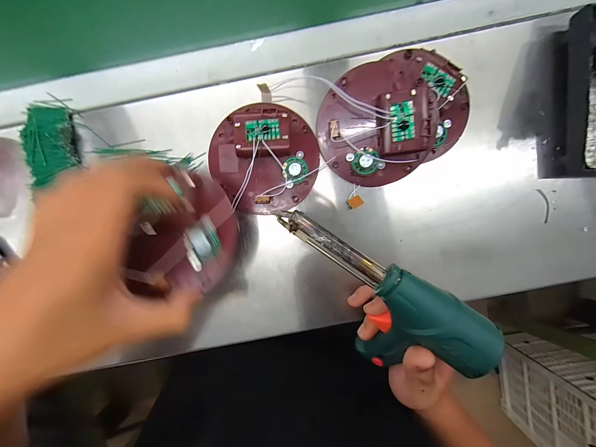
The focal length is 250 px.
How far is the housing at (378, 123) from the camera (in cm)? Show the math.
Endpoints: (378, 60), (377, 187)
True size ~ 13.4 cm
Size in the image = sqrt((378 - 377)**2 + (187 - 60)**2) = 127 px
Depth = focal length * true size / size in the image = 250 * 13.4 / 127 = 26.4 cm
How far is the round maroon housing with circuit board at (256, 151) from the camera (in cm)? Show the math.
Endpoints: (207, 160), (320, 160)
True size ~ 12.3 cm
Size in the image = 320 - 207 = 113 px
Depth = focal length * true size / size in the image = 250 * 12.3 / 113 = 27.2 cm
